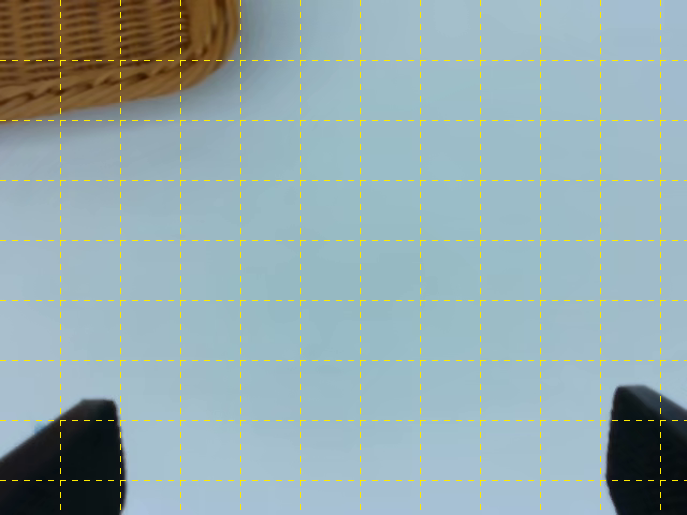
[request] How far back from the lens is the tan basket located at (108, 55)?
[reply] 0.368 m.
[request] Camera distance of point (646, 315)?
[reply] 0.379 m.
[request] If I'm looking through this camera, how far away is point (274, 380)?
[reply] 0.370 m.
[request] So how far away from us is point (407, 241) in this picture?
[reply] 0.382 m.
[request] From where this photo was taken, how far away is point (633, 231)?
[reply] 0.386 m.
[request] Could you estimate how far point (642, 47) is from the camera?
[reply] 0.401 m.
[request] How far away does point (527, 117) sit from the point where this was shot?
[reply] 0.394 m.
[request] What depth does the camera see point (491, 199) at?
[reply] 0.387 m.
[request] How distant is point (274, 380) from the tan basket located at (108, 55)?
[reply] 0.206 m.
